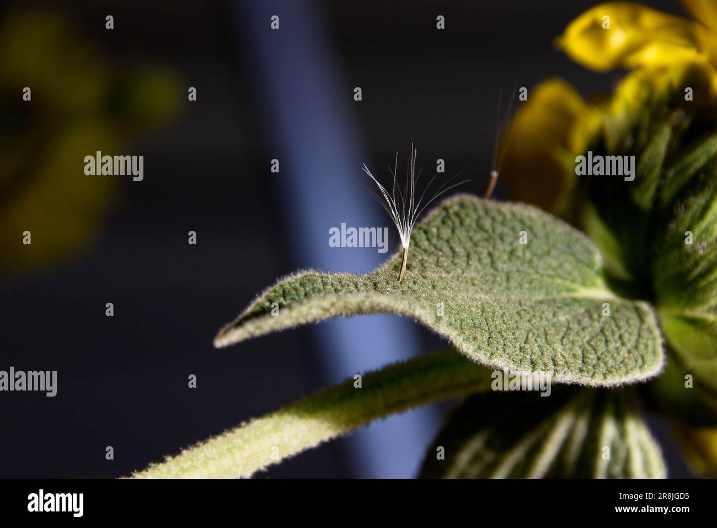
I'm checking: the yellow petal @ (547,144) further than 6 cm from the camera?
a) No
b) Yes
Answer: b) Yes
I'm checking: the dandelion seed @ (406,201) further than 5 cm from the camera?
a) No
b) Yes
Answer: b) Yes
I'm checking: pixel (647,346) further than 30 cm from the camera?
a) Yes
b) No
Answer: b) No
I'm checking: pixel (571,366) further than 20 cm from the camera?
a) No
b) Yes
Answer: a) No
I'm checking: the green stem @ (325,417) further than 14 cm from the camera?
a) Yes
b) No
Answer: b) No
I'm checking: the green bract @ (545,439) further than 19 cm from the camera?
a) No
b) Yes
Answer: a) No
